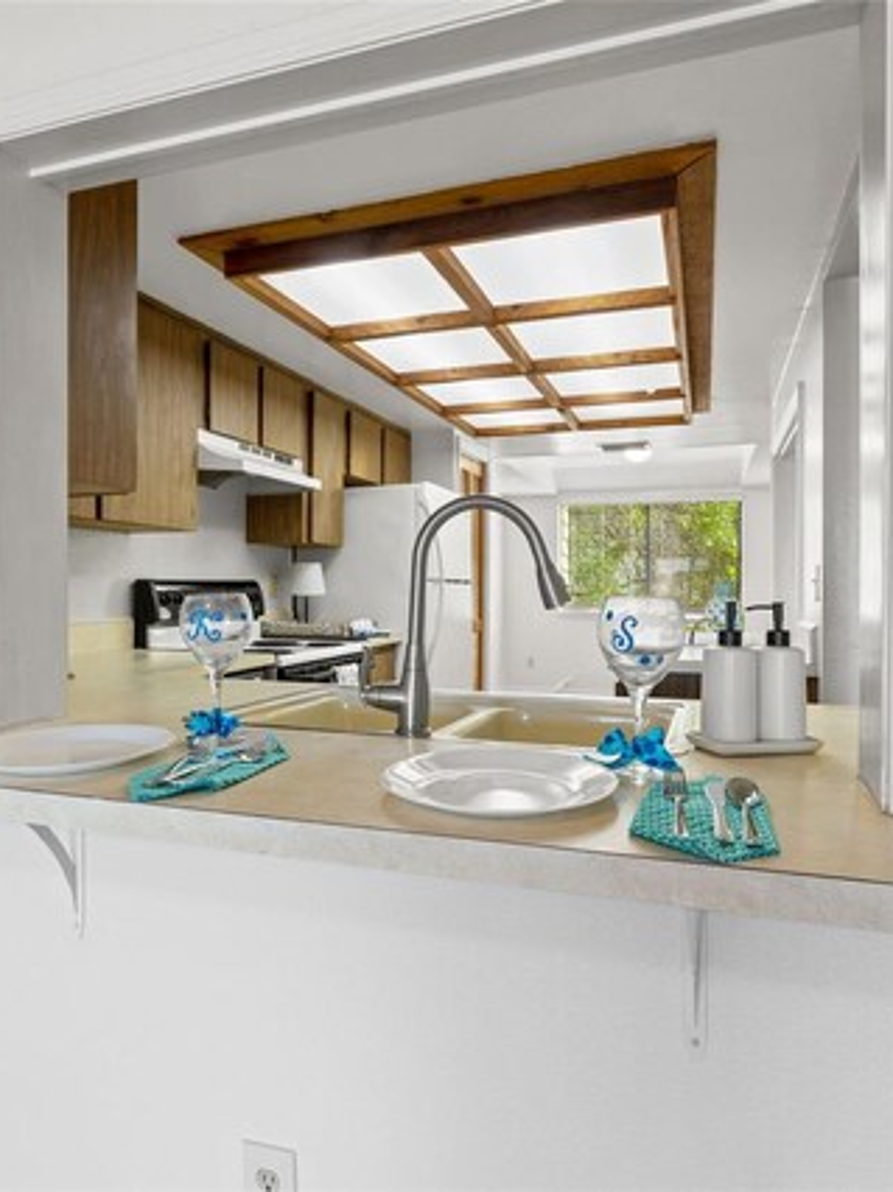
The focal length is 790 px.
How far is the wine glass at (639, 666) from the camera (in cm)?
103.4
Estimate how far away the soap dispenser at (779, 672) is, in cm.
115.0
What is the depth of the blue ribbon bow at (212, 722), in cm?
109.4
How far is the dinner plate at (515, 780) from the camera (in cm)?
91.7
